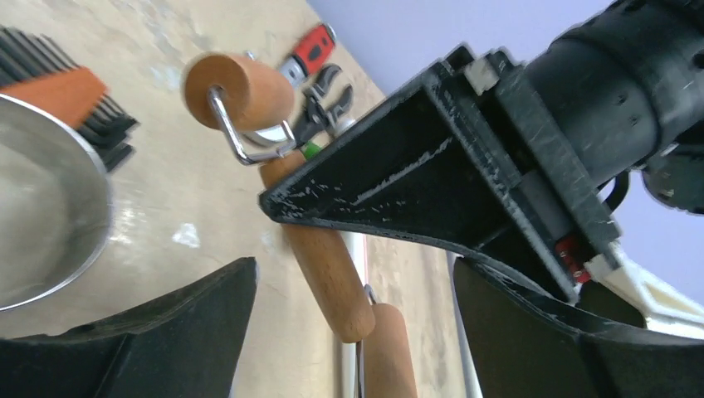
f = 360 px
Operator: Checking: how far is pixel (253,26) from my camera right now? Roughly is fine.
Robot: Estimated at 13 inches.
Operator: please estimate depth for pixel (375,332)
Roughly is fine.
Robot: I'd estimate 8 inches.
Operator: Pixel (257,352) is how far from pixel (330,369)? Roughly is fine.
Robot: They're about 3 inches apart.
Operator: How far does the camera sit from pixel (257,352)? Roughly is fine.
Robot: 10 inches or so.
